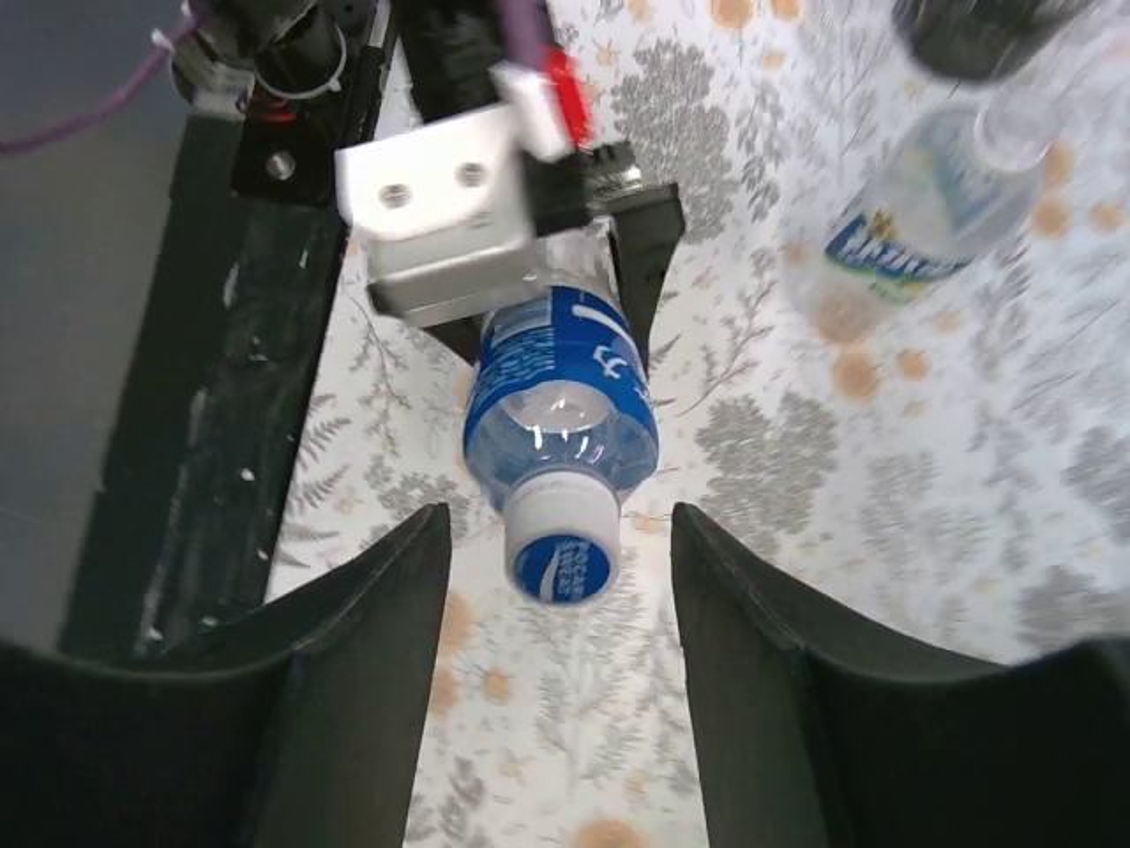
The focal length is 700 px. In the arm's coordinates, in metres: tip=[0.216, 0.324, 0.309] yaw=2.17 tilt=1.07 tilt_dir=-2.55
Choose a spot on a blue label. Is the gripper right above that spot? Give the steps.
Blue label: pixel (558, 569)
Spot straight below the gripper: (558, 529)
Offset right in the image ≈ 0.000 m
Offset up in the image ≈ -0.011 m
Image right, in the arm's axes = (cos(yaw), sin(yaw)) = (cos(2.17), sin(2.17)) = (-0.564, 0.826)
Image up, in the arm's axes = (-sin(yaw), cos(yaw)) = (-0.826, -0.564)
Move = offset right × image right + offset up × image up = 0.000 × (-0.564, 0.826) + (-0.011) × (-0.826, -0.564) = (0.009, 0.006) m
Target = tip + move = (0.216, 0.324) + (0.009, 0.006) = (0.225, 0.330) m
Length of the move = √(0.009² + 0.006²) = 0.011 m
Lined up (within 0.02 m)? 0.011 < 0.02, so yes
